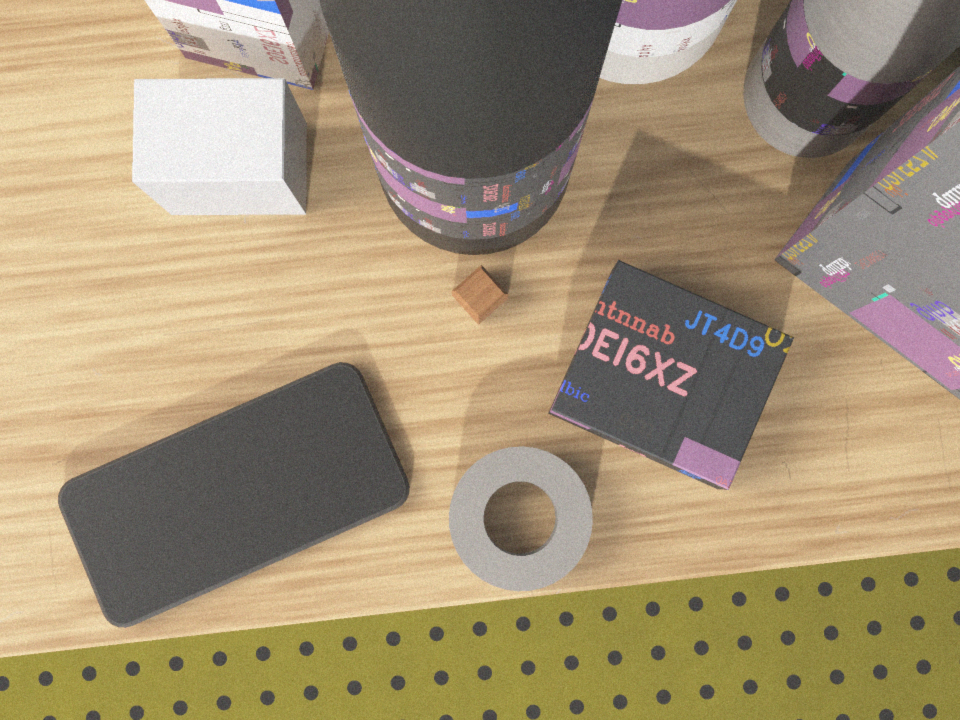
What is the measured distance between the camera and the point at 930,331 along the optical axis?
543mm

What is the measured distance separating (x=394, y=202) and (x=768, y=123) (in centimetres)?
16.9

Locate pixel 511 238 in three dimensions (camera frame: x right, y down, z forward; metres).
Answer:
(0.014, -0.053, 0.581)

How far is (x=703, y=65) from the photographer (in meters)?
0.613

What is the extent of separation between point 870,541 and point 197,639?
979 mm

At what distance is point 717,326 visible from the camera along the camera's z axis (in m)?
0.573

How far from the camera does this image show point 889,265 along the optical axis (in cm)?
50.8

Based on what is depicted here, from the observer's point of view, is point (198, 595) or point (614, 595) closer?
point (198, 595)

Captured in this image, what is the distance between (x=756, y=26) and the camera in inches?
24.18

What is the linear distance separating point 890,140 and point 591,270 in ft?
0.494

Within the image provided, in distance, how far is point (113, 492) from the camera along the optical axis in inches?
23.13

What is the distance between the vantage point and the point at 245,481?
1.929 feet

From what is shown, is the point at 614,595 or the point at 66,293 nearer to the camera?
the point at 66,293

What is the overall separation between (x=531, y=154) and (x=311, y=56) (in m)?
0.189

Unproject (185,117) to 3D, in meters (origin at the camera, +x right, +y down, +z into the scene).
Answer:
(-0.119, -0.098, 0.539)

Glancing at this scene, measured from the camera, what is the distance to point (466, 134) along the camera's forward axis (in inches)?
15.46

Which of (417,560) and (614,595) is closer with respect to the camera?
(417,560)
